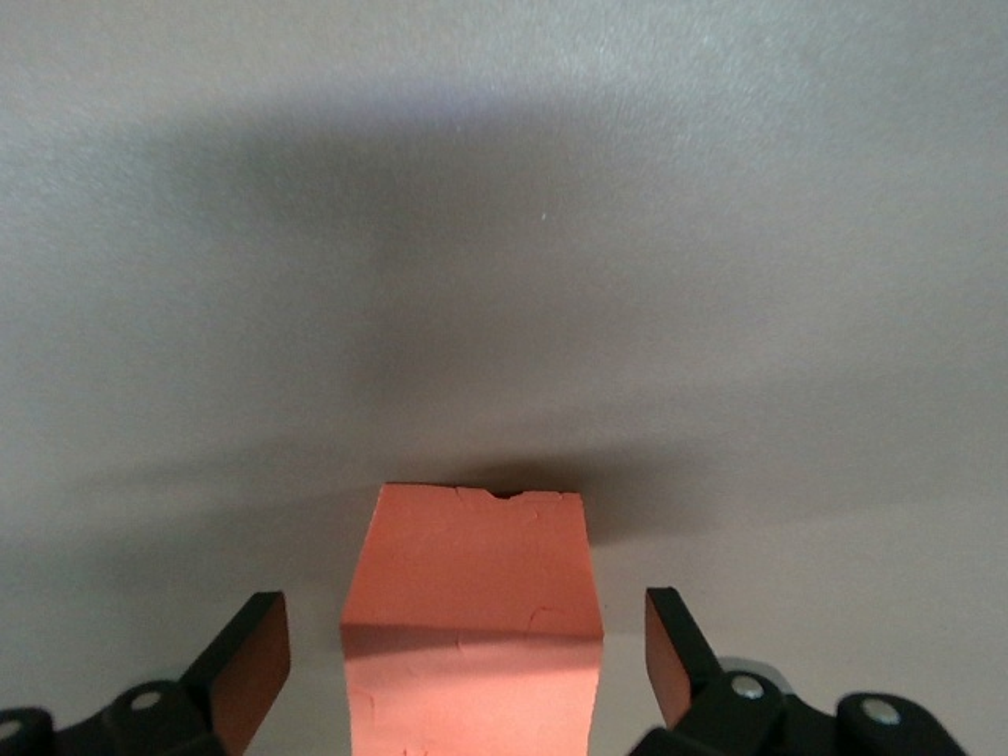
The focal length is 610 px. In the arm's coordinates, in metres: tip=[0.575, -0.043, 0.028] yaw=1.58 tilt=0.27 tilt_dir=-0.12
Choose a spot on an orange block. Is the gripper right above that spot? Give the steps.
Orange block: pixel (473, 624)
Where the gripper would land: (467, 602)
Gap right in the image ≈ 0.003 m
Gap up in the image ≈ 0.015 m (measured in the arm's xy plane; from this camera angle, the point appears below the landing spot)
Image right, in the arm's axes = (cos(yaw), sin(yaw)) = (cos(1.58), sin(1.58)) = (-0.009, 1.000)
Image up, in the arm's axes = (-sin(yaw), cos(yaw)) = (-1.000, -0.009)
Move = gap right * image right + gap up * image up = 0.003 * (-0.009, 1.000) + 0.015 * (-1.000, -0.009) = (-0.015, 0.003) m
Target = tip + move = (0.575, -0.043) + (-0.015, 0.003) = (0.560, -0.040) m
Distance to move = sqrt((-0.015)^2 + 0.003^2) = 0.015 m
Lined up (within 0.02 m)? 0.015 < 0.02, so yes
